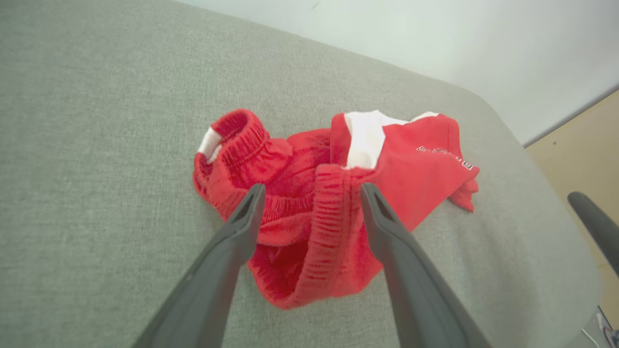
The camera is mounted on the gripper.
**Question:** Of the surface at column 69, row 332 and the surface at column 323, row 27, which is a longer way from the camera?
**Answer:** surface at column 323, row 27

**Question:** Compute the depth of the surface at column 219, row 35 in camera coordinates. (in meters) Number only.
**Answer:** 0.271

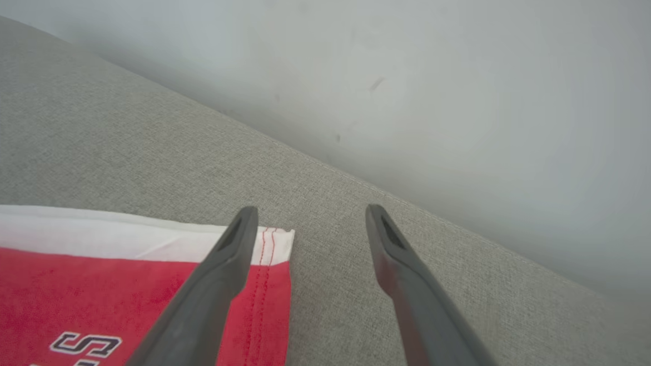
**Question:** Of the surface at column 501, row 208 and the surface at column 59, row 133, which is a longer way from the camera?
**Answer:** surface at column 501, row 208

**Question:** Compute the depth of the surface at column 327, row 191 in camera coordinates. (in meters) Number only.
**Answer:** 0.201

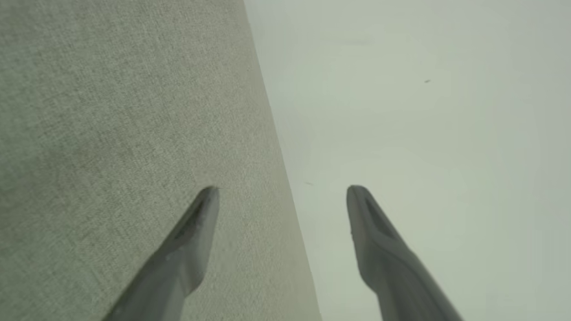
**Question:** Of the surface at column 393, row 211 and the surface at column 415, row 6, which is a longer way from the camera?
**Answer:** surface at column 393, row 211

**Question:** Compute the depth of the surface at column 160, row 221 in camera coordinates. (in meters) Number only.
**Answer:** 0.179

